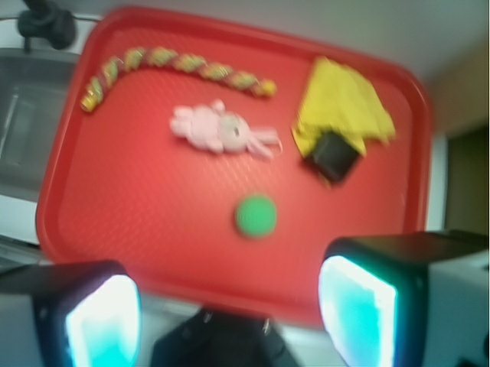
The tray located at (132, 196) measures 40.3 centimeters across.
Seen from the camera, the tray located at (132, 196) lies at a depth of 26.0 centimeters.
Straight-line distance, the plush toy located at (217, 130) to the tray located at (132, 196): 11.1 centimeters.
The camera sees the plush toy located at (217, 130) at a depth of 24.5 centimeters.
